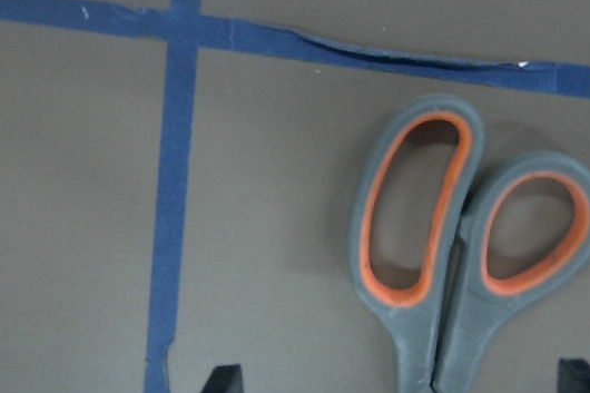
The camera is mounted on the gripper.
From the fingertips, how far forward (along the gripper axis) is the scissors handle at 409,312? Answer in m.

about 0.010 m

